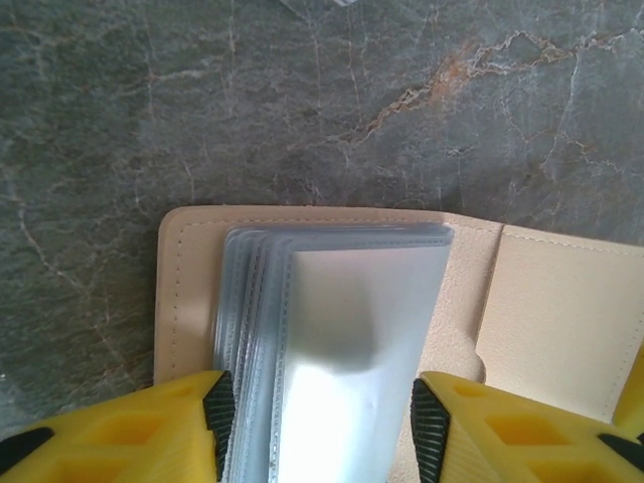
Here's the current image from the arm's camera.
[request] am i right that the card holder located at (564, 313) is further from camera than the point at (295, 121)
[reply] Yes
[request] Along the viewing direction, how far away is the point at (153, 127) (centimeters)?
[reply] 7.7 cm
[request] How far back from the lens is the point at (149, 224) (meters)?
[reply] 0.083 m
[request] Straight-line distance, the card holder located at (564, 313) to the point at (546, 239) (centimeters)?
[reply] 2.5 cm
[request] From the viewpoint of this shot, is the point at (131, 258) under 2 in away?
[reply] No
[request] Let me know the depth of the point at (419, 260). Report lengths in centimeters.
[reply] 11.3 cm
